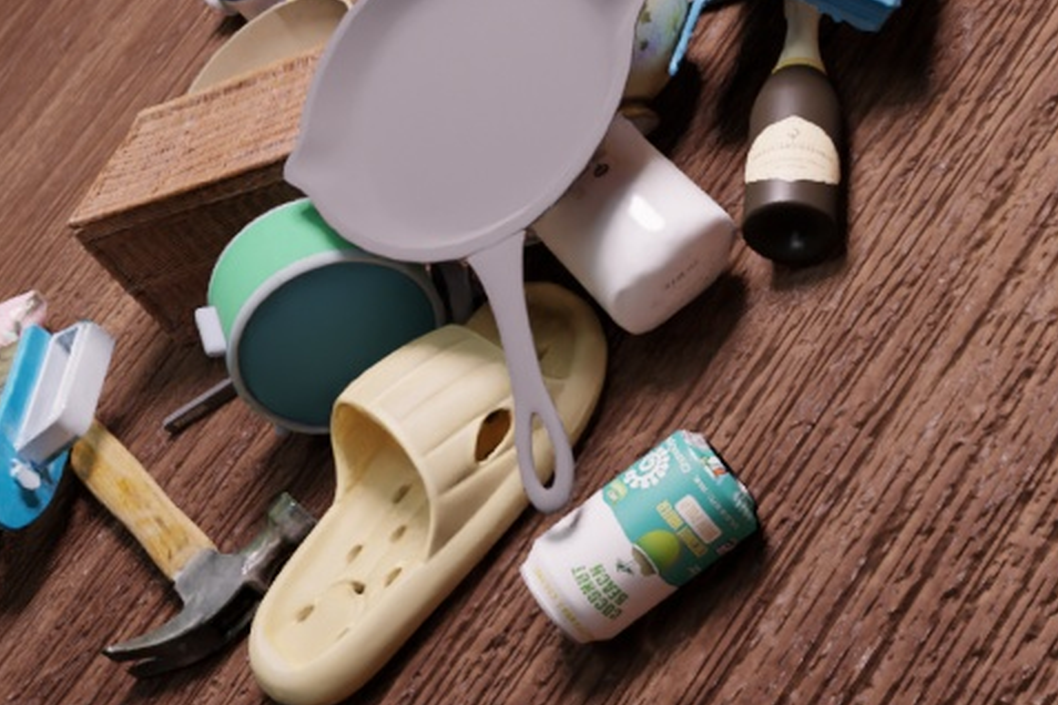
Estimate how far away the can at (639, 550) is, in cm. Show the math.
Edge pixels: (542, 612), (731, 468)
Physical size ~ 10.6 cm
Size in pixels = sqrt((731 - 542)**2 + (612 - 468)**2) = 238 px
Focal length ~ 2040 px
Depth = focal length * physical size / size in pixels = 2040 * 10.6 / 238 = 90.9 cm
